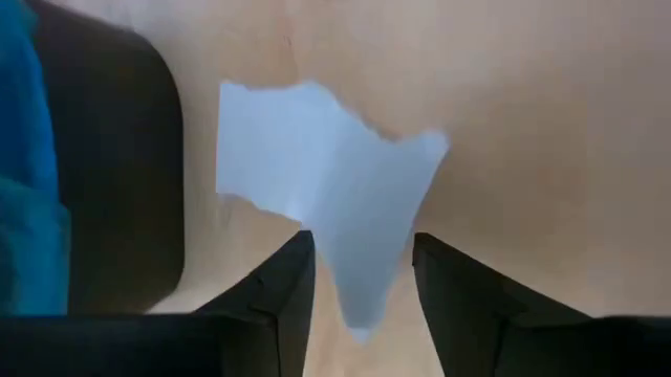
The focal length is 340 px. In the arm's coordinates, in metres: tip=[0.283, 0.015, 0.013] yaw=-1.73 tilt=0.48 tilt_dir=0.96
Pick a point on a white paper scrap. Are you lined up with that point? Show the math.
White paper scrap: pixel (306, 162)
Spot straight below the gripper: (386, 237)
Gap right in the picture: about -0.033 m
Gap up in the picture: about 0.026 m
Picture right, in the arm's axes = (cos(yaw), sin(yaw)) = (cos(-1.73), sin(-1.73)) = (-0.159, -0.987)
Picture up, in the arm's axes = (-sin(yaw), cos(yaw)) = (0.987, -0.159)
Move = gap right * picture right + gap up * picture up = -0.033 * (-0.159, -0.987) + 0.026 * (0.987, -0.159) = (0.031, 0.028) m
Goal = tip + move = (0.283, 0.015) + (0.031, 0.028) = (0.314, 0.043) m
Length of the move = sqrt(0.031^2 + 0.028^2) = 0.042 m
Lined up (within 0.02 m)? 0.042 >= 0.02, so no
